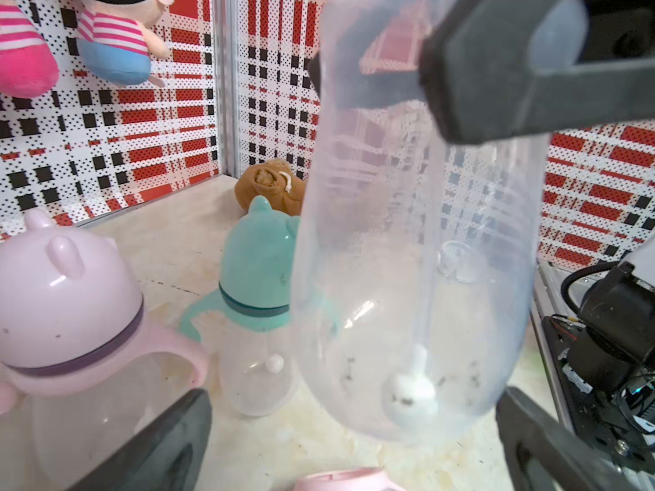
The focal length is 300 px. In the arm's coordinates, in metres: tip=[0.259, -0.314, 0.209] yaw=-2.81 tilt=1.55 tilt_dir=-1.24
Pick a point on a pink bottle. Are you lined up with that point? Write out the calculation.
Pink bottle: at (57, 295)
Where the gripper would land if it went straight down: below the image
Offset right in the image: about -0.143 m
Offset up in the image: about 0.055 m
Image right, in the arm's axes = (cos(yaw), sin(yaw)) = (cos(-2.81), sin(-2.81)) = (-0.946, -0.326)
Image up, in the arm's axes = (-sin(yaw), cos(yaw)) = (0.326, -0.946)
Move = offset right * image right + offset up * image up = -0.143 * (-0.946, -0.326) + 0.055 * (0.326, -0.946) = (0.153, -0.005) m
Target = tip + move = (0.259, -0.314) + (0.153, -0.005) = (0.412, -0.319) m
Distance to move = sqrt(0.153^2 + (-0.005)^2) = 0.153 m
Lined up (within 0.02 m)? 0.153 >= 0.02, so no
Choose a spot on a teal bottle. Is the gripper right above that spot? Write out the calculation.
Teal bottle: at (260, 267)
Where the gripper would land if it went straight down: below the image
Offset right in the image: about -0.059 m
Offset up in the image: about 0.113 m
Image right, in the arm's axes = (cos(yaw), sin(yaw)) = (cos(-2.81), sin(-2.81)) = (-0.946, -0.326)
Image up, in the arm's axes = (-sin(yaw), cos(yaw)) = (0.326, -0.946)
Move = offset right * image right + offset up * image up = -0.059 * (-0.946, -0.326) + 0.113 * (0.326, -0.946) = (0.093, -0.088) m
Target = tip + move = (0.259, -0.314) + (0.093, -0.088) = (0.352, -0.402) m
Distance to move = sqrt(0.093^2 + (-0.088)^2) = 0.128 m
Lined up (within 0.02 m)? 0.128 >= 0.02, so no
